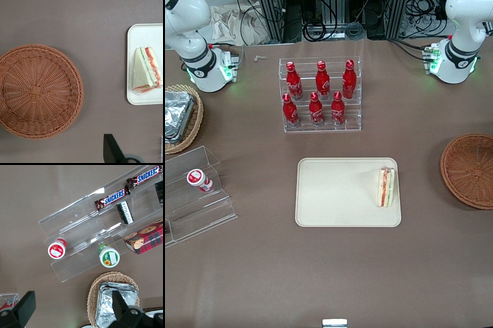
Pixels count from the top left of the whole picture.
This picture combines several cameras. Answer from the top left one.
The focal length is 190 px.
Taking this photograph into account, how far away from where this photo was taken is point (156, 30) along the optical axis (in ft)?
1.971

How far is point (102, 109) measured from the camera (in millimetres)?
638

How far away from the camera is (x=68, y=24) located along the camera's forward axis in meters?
0.577

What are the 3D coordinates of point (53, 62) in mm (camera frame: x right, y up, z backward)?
(-88, 59, -580)

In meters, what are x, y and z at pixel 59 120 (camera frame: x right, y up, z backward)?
(-0.073, -0.125, -0.601)

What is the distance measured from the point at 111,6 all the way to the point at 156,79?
261 mm

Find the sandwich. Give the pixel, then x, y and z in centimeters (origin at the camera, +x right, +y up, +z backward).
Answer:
(147,71), at (19.3, 3.0, -55.0)

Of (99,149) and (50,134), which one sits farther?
(99,149)

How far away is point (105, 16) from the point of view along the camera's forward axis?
58.2 centimetres

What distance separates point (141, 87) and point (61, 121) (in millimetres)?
271

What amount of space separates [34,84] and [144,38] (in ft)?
1.274

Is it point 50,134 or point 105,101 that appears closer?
point 50,134

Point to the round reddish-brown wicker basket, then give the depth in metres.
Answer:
(35,90), 0.596 metres

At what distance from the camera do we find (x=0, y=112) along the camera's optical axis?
1.873 feet

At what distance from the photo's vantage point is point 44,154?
65.2 cm

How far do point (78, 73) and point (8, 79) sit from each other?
225 millimetres

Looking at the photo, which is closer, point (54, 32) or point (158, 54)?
point (54, 32)

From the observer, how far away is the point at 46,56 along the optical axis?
565 mm

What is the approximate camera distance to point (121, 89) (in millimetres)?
631
